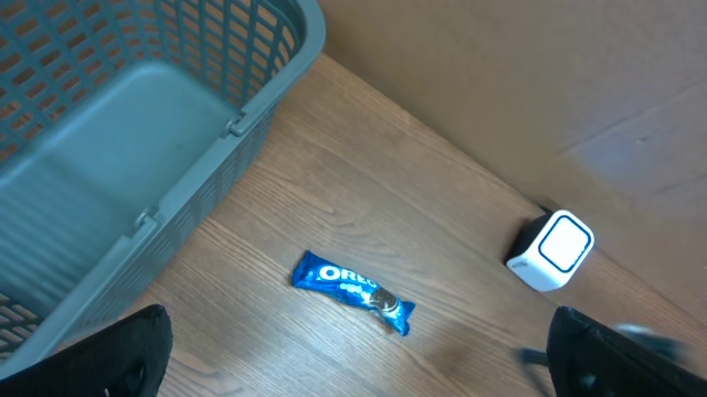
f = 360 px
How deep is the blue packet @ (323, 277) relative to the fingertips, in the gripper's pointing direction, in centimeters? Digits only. 34.4
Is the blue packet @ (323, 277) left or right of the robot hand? left
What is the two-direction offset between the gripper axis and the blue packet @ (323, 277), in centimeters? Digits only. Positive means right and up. [-4.7, -25.4]
